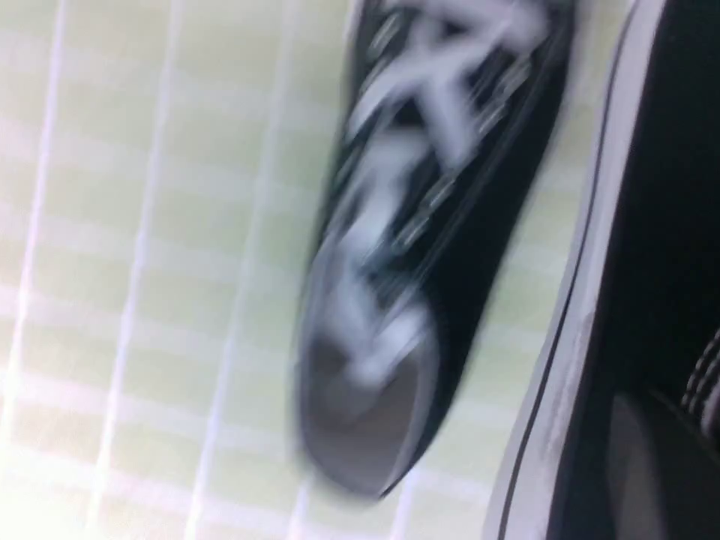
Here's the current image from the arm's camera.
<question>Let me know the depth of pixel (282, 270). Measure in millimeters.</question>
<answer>It's roughly 318 mm from the lens.</answer>
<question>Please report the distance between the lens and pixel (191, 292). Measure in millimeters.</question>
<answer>It's about 321 mm away.</answer>
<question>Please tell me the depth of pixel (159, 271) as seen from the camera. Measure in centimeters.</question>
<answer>About 32.1 cm.</answer>
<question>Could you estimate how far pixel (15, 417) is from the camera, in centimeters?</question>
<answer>Roughly 33.2 cm.</answer>
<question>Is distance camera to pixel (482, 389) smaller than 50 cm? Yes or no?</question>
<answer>Yes</answer>
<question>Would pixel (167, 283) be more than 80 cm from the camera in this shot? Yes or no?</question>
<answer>No</answer>
